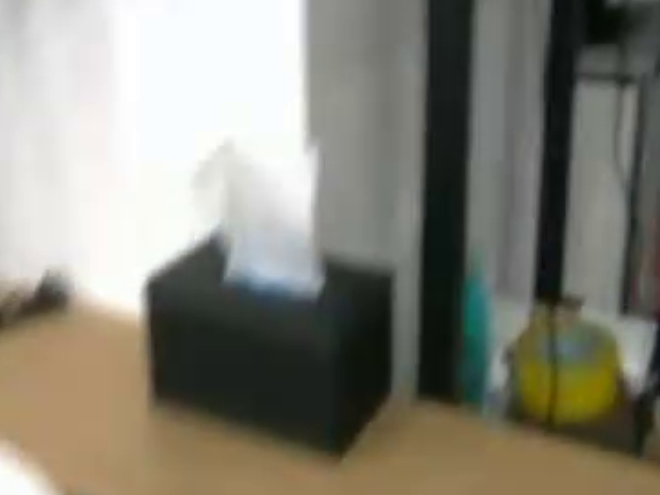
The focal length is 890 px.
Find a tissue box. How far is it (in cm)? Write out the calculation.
Pixel: (284, 366)
Endpoints: (148, 323), (390, 367)
Size in pixels = sqrt((390 - 148)**2 + (367 - 323)**2) = 246 px
Physical size ~ 22.6 cm
Depth = focal length * physical size / size in pixels = 890 * 22.6 / 246 = 81.8 cm
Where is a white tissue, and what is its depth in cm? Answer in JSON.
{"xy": [260, 184], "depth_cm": 79.0}
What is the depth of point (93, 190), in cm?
100.2
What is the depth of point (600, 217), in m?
1.886
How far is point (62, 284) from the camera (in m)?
1.048
